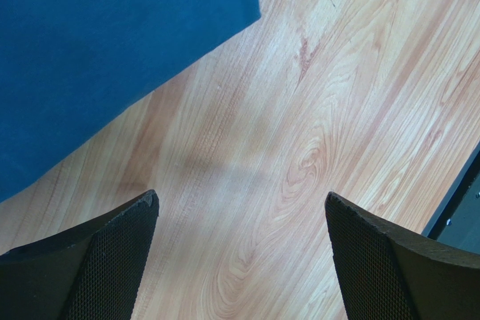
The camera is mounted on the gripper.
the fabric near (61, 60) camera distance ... 12.2 centimetres.
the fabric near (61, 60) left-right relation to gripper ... Left.
